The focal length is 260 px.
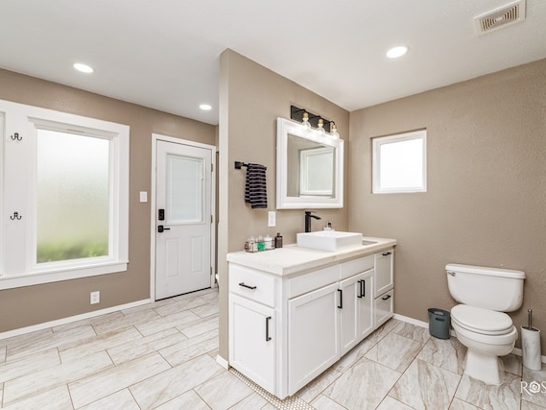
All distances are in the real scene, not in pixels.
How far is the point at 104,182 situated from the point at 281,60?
2.36m

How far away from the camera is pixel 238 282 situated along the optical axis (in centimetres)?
184

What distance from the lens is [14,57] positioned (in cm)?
205

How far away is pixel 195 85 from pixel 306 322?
2.40 metres

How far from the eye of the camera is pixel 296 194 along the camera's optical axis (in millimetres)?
2473

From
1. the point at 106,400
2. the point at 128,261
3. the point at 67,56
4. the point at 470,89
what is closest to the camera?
the point at 106,400

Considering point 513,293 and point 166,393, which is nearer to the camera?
point 166,393

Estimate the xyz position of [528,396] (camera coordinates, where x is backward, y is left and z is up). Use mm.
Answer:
(-1728, -1648, -1235)

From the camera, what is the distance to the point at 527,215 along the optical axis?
2197 millimetres

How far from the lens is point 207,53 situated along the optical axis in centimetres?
204

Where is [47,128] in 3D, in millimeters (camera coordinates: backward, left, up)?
(-2512, 2259, 769)

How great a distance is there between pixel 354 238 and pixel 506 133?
1.56 meters

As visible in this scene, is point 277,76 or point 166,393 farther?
point 277,76

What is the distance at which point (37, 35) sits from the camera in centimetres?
180

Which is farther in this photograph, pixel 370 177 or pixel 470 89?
pixel 370 177

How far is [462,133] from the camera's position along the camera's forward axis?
98.1 inches

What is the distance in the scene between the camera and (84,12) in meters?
1.59

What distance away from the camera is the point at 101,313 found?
2800 millimetres

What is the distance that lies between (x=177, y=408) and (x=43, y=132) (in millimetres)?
2769

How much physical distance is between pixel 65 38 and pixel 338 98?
248 centimetres

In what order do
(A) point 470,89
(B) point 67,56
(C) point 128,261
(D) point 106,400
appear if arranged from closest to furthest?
1. (D) point 106,400
2. (B) point 67,56
3. (A) point 470,89
4. (C) point 128,261

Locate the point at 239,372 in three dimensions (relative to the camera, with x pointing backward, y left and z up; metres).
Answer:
(-1.87, 0.25, -1.21)

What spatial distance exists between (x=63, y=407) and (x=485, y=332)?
274 cm
